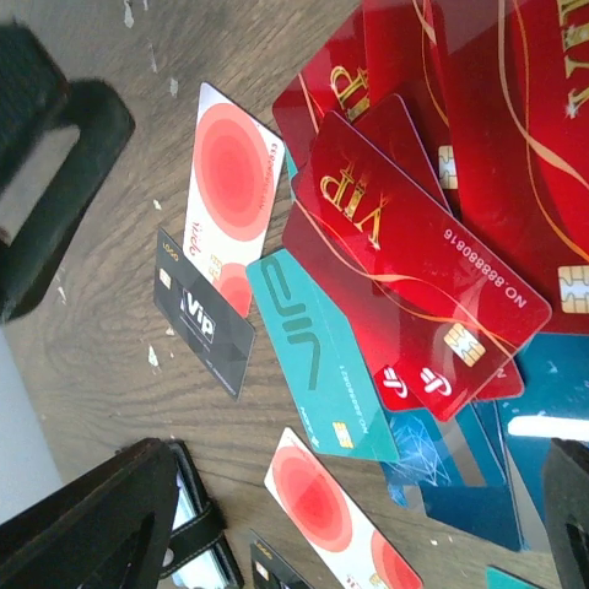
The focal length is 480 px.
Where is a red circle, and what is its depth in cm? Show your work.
Location: (230, 150)
Opposite edges: (233, 106), (233, 237)
Size in pixels = 237 - 106 = 131 px
True size: about 5.3 cm
Distance = focal length * true size / size in pixels = 480 * 5.3 / 131 = 19.4 cm
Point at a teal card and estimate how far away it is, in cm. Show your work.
Location: (323, 365)
Opposite edges: (279, 250), (358, 456)
Size in pixels = sqrt((358 - 279)^2 + (456 - 250)^2) = 221 px
True size: about 8.6 cm
Distance = focal length * true size / size in pixels = 480 * 8.6 / 221 = 18.7 cm
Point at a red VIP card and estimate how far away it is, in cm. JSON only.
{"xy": [588, 134], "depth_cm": 9.8}
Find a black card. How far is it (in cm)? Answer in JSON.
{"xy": [220, 336], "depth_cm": 23.7}
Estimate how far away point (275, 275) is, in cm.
18.9
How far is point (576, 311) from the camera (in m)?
0.11
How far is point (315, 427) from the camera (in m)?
0.20
